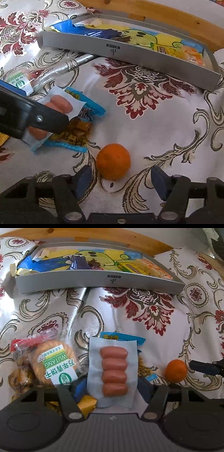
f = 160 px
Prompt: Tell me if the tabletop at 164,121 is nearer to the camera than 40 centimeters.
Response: yes

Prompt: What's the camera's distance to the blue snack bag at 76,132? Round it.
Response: ~21 centimeters

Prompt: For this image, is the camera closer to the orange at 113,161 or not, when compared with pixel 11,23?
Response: yes

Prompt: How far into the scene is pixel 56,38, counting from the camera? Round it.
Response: ~29 centimeters

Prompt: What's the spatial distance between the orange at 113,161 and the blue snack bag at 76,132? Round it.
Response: ~8 centimeters

